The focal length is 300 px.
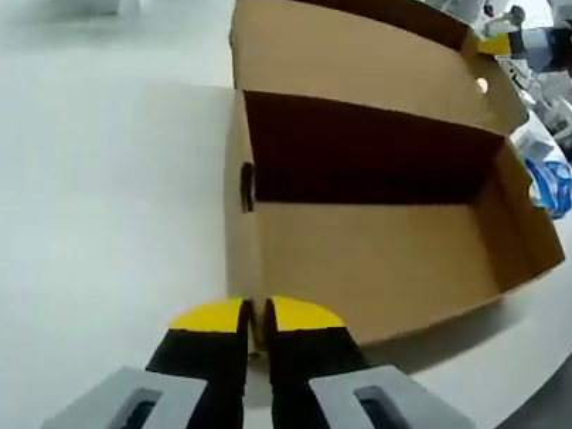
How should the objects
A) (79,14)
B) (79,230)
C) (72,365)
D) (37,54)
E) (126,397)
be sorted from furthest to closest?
(79,14) > (37,54) > (79,230) > (72,365) > (126,397)

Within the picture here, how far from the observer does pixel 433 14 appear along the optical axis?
10.37 inches

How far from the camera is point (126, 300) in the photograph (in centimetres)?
17.5

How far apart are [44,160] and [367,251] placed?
0.289 meters

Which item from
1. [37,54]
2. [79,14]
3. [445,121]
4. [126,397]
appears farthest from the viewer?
[79,14]

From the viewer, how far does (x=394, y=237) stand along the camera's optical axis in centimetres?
23.9

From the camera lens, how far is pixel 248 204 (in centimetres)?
13.8

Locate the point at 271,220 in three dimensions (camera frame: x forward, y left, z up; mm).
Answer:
(220, 11, -4)

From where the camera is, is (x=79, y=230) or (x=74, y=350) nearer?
(x=74, y=350)

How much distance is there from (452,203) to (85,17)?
0.602 meters

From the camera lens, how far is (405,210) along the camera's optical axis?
256 millimetres

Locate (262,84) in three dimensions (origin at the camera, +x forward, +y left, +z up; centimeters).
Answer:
(19.2, 1.5, 9.0)

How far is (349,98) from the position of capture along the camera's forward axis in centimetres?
20.7

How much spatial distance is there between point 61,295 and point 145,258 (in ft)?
0.230

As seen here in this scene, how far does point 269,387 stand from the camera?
0.570 feet

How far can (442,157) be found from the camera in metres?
0.244

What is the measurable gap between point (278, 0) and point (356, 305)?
27.7cm

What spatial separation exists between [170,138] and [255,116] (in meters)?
0.113

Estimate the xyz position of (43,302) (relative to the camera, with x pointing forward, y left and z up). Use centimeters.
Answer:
(15.0, 16.3, -7.0)

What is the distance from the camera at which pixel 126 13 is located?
0.364 m

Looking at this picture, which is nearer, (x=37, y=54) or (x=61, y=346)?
(x=61, y=346)

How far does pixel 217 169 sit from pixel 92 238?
0.396ft

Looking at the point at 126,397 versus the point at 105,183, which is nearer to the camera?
the point at 126,397
